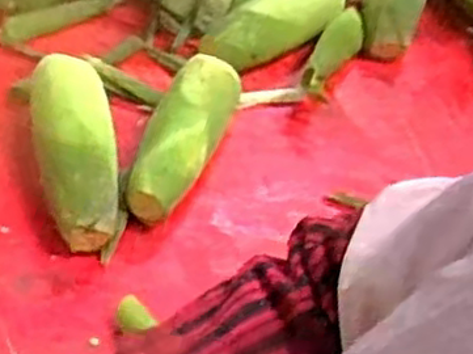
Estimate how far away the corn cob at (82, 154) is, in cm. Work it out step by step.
Endpoints: (63, 53), (88, 253)
Actual size ≈ 18.4 cm
Apparent size = √((88 - 63)² + (253 - 53)²) = 202 px
Focal length ≈ 870 px
Distance = focal length · actual size / apparent size = 870 · 18.4 / 202 = 79.2 cm
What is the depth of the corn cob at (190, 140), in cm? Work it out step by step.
Endpoints: (226, 62), (133, 216)
Actual size ≈ 16.9 cm
Apparent size = √((226 - 133)² + (216 - 62)²) = 180 px
Distance = focal length · actual size / apparent size = 870 · 16.9 / 180 = 81.7 cm
